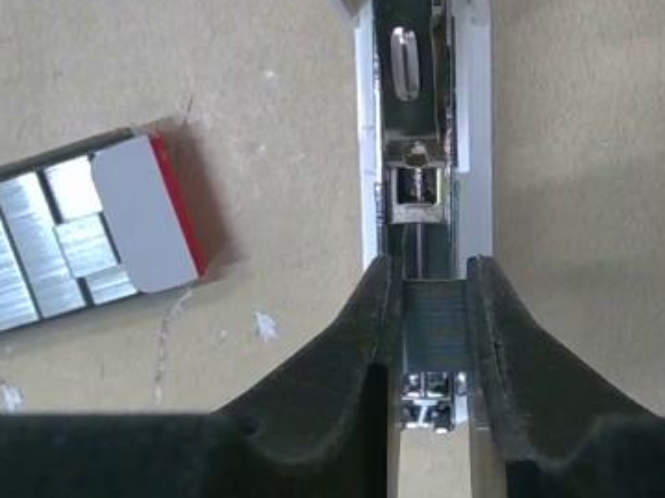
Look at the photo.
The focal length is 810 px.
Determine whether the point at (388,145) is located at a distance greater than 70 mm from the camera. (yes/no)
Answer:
Yes.
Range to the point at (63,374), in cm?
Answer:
21.8 cm.
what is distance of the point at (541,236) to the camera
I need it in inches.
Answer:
7.3 in.
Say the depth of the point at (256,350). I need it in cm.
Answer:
20.6 cm.
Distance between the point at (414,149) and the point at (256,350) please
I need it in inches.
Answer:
3.1 in.
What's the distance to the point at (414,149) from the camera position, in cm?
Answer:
15.1 cm.
